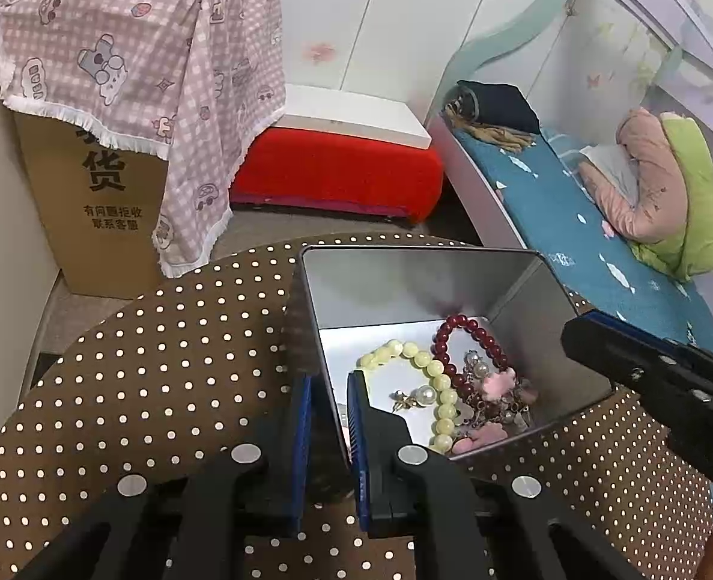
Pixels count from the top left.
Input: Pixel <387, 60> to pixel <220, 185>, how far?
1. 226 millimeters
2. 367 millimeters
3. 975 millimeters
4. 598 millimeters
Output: 3
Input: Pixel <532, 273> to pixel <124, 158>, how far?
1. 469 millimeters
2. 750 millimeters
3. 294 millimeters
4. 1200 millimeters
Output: 2
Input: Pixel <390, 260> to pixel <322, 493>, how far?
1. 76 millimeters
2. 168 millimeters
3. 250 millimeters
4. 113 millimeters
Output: 4
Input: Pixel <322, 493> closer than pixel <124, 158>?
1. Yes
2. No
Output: 1
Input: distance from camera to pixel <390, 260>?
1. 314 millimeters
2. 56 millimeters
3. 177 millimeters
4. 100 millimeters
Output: 3
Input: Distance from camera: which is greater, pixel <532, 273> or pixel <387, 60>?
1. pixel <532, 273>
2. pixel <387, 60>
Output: 2
